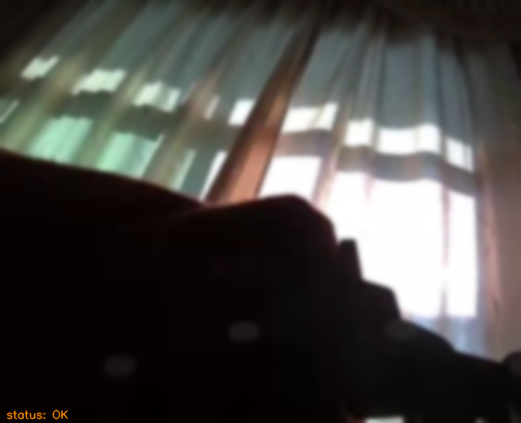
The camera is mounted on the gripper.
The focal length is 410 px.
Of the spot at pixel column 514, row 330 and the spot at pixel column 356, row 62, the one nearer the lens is the spot at pixel column 514, row 330.
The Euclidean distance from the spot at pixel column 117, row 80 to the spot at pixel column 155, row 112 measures 15 cm.
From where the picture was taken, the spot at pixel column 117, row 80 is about 103 cm away.
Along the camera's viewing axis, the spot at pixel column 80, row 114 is 98 cm out.
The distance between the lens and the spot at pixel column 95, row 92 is 102 cm.
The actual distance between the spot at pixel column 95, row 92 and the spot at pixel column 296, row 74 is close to 56 cm.
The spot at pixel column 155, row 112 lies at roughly 102 cm from the camera.
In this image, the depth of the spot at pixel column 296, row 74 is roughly 98 cm.
